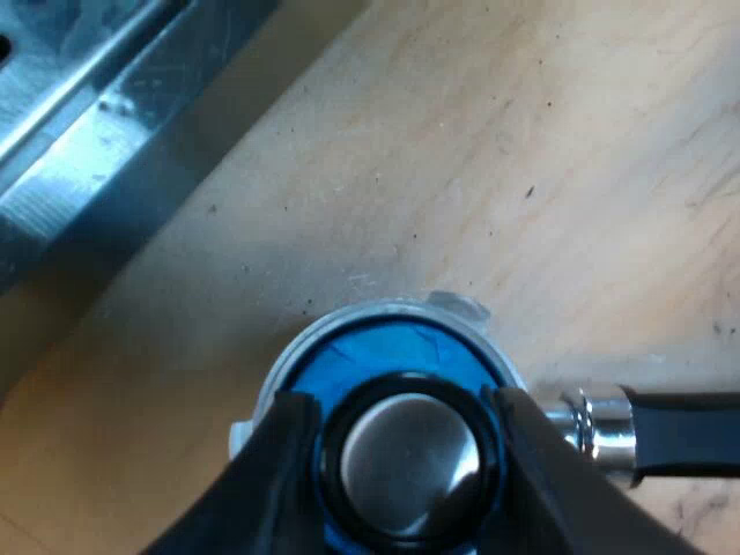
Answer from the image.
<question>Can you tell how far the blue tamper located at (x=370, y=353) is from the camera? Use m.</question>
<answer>0.135m</answer>
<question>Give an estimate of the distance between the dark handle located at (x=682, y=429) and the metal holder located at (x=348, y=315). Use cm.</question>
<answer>8.1cm</answer>
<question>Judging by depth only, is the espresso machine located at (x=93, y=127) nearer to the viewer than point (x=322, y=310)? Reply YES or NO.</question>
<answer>YES</answer>
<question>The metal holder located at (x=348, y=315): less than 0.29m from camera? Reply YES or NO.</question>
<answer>YES</answer>
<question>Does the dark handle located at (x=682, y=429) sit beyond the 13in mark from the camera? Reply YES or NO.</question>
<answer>NO</answer>
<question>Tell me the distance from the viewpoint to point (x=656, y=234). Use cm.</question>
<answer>19.1cm</answer>
